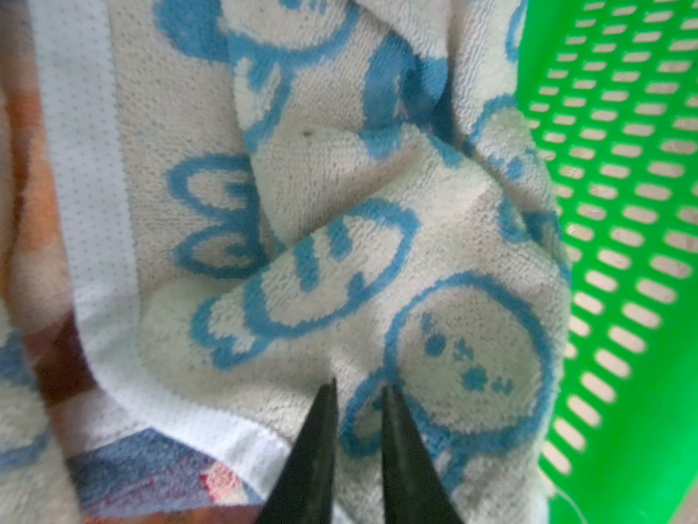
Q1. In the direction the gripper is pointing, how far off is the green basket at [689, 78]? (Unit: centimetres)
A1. 4.8 cm

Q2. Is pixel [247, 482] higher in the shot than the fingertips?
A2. No

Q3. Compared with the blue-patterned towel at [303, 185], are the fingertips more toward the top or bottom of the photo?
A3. Bottom

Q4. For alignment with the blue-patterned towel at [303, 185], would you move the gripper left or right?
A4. Left

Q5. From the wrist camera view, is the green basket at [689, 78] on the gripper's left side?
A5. No

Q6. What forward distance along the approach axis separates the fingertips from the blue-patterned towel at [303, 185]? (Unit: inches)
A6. 0.9 in

